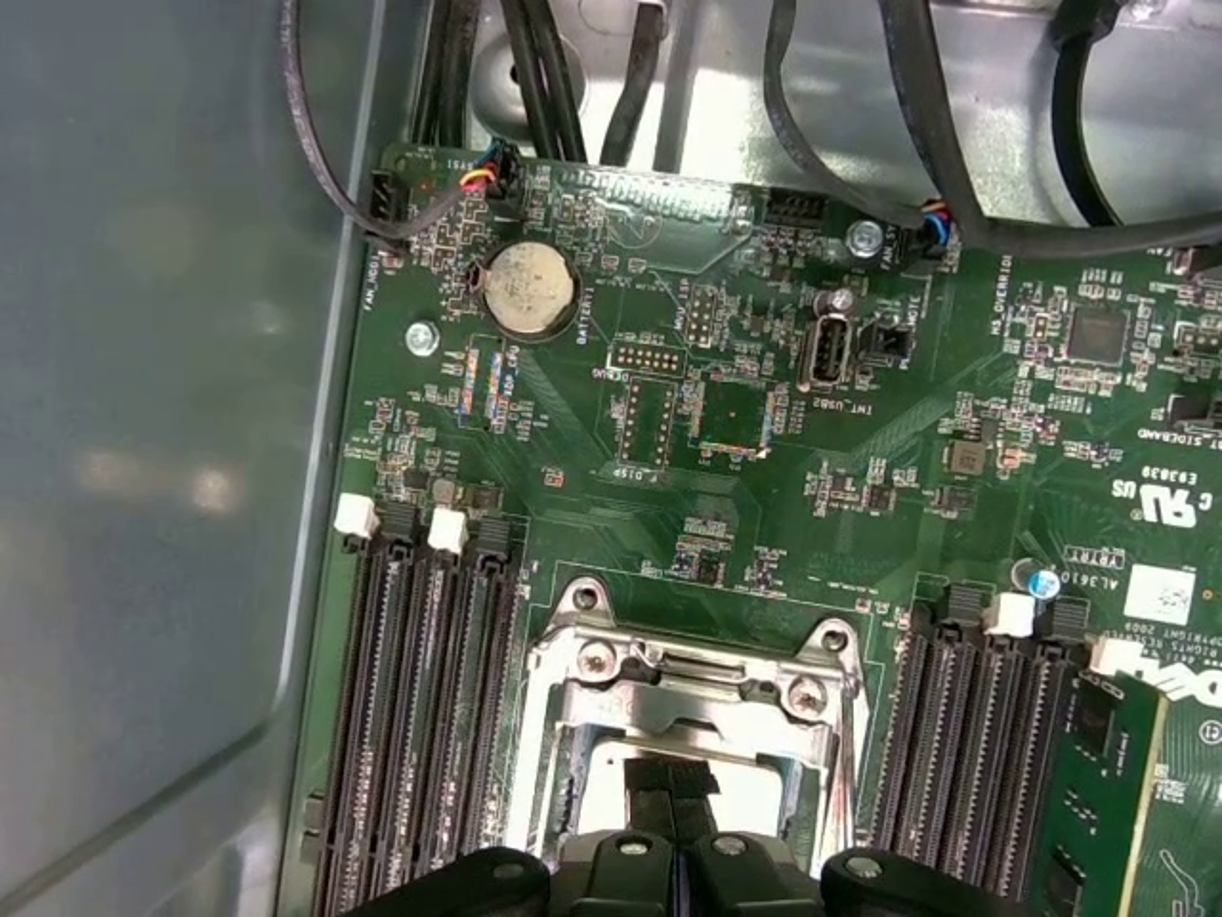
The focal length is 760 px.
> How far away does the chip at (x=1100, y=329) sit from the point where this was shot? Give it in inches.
6 inches
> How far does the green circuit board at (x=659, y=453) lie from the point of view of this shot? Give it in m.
0.17 metres
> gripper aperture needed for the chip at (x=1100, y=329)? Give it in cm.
1 centimetre
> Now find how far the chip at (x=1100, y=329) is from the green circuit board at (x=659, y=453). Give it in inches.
4 inches
